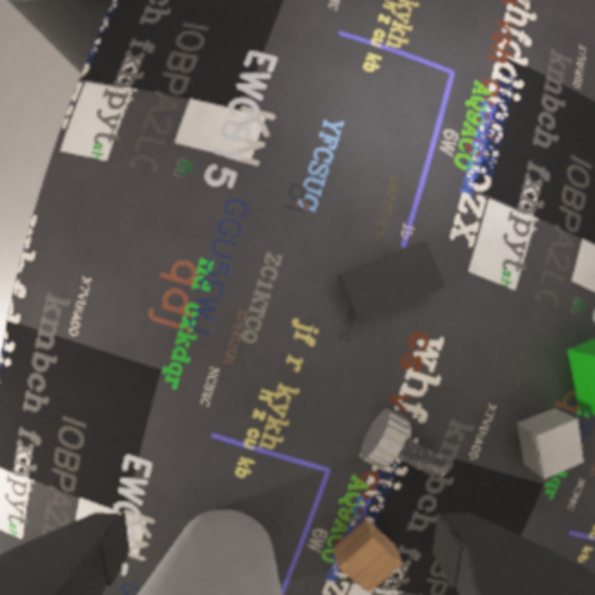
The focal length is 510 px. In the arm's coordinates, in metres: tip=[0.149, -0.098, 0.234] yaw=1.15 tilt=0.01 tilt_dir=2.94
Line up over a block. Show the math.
Block: pixel (367, 557)
Where the gripper would land: (282, 418)
Gap right in the picture ≈ 0.045 m
Gap up in the picture ≈ -0.070 m
Picture right, in the arm's axes = (cos(yaw), sin(yaw)) = (cos(1.15), sin(1.15)) = (0.408, 0.913)
Picture up, in the arm's axes = (-sin(yaw), cos(yaw)) = (-0.913, 0.408)
Move = gap right × picture right + gap up × picture up = 0.045 × (0.408, 0.913) + (-0.070) × (-0.913, 0.408) = (0.082, 0.013) m
New position = tip + move = (0.149, -0.098) + (0.082, 0.013) = (0.231, -0.085) m
Length of the move = √(0.082² + 0.013²) = 0.083 m
Already lined up (within 0.02 m)? 0.083 ≥ 0.02, so no
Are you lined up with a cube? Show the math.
Cube: pixel (550, 442)
Where the gripper would land: (282, 418)
Gap right in the picture ≈ 0.142 m
Gap up in the picture ≈ -0.008 m
Picture right, in the arm's axes = (cos(yaw), sin(yaw)) = (cos(1.15), sin(1.15)) = (0.408, 0.913)
Picture up, in the arm's axes = (-sin(yaw), cos(yaw)) = (-0.913, 0.408)
Move = gap right × picture right + gap up × picture up = 0.142 × (0.408, 0.913) + (-0.008) × (-0.913, 0.408) = (0.065, 0.126) m
New position = tip + move = (0.149, -0.098) + (0.065, 0.126) = (0.214, 0.028) m
Length of the move = √(0.065² + 0.126²) = 0.142 m
Lined up (within 0.02 m)? 0.142 ≥ 0.02, so no
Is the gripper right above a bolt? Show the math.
Bolt: pixel (393, 442)
Where the gripper would land: (282, 418)
Gap right in the picture ≈ 0.054 m
Gap up in the picture ≈ -0.005 m
Picture right, in the arm's axes = (cos(yaw), sin(yaw)) = (cos(1.15), sin(1.15)) = (0.408, 0.913)
Picture up, in the arm's axes = (-sin(yaw), cos(yaw)) = (-0.913, 0.408)
Move = gap right × picture right + gap up × picture up = 0.054 × (0.408, 0.913) + (-0.005) × (-0.913, 0.408) = (0.027, 0.047) m
New position = tip + move = (0.149, -0.098) + (0.027, 0.047) = (0.176, -0.051) m
Length of the move = √(0.027² + 0.047²) = 0.054 m
Lined up (within 0.02 m)? 0.054 ≥ 0.02, so no
